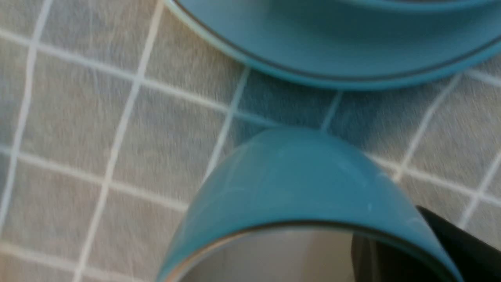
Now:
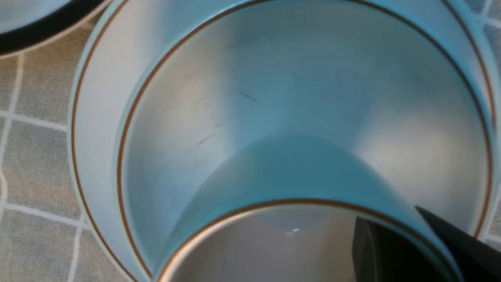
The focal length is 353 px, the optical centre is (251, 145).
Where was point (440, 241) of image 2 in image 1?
on the gripper
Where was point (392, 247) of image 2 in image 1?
on the gripper
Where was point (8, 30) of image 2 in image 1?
out of view
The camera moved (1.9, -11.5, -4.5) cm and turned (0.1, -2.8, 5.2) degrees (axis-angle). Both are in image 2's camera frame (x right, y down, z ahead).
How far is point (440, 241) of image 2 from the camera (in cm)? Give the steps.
Same point in image 1: it moves with the camera, so can't triangulate
Depth by eye ≈ 9.4 cm
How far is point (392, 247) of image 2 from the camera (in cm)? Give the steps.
Same point in image 1: it moves with the camera, so can't triangulate
Depth by eye ≈ 9.2 cm
